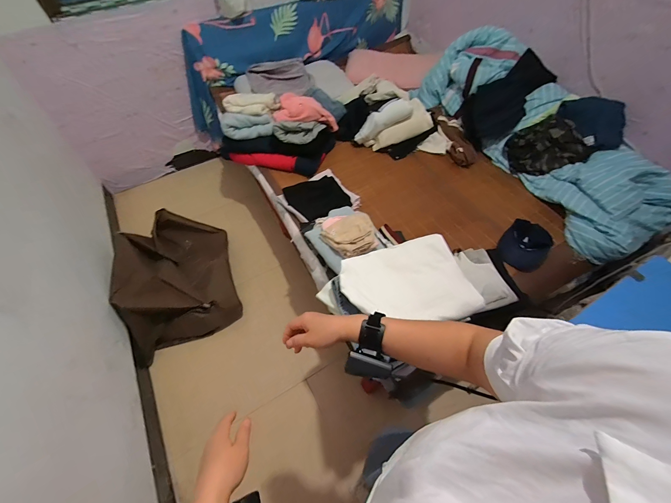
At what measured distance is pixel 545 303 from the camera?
1.18 meters

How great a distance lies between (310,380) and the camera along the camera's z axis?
1.26m

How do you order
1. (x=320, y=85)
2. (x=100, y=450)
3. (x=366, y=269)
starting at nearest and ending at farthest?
(x=366, y=269)
(x=100, y=450)
(x=320, y=85)

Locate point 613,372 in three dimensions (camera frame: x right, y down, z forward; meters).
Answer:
(0.176, 0.077, 0.179)

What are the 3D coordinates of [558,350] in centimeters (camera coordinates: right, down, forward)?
(17.1, 7.6, 21.7)

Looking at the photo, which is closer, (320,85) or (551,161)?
(551,161)

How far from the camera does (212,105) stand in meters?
1.78

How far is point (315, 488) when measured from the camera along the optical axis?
3.538ft

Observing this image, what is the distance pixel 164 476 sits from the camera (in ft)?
3.44

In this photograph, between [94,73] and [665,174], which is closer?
[665,174]

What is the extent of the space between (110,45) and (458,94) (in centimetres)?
184.7

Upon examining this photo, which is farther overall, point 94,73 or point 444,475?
point 94,73

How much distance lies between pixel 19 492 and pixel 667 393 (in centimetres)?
104.1

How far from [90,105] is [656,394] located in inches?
88.92

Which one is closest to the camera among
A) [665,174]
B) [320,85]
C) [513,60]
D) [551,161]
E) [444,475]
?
[444,475]

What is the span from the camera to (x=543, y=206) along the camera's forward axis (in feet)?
4.25

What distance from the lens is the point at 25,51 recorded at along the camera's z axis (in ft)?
4.24

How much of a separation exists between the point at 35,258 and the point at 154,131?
1.22 meters

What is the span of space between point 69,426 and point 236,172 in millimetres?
1648

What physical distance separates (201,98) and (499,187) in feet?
5.97

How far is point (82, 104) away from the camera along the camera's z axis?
1532 mm

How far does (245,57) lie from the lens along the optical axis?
5.625 feet

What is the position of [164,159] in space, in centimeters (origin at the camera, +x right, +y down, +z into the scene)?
(-119.1, -64.2, 196.9)
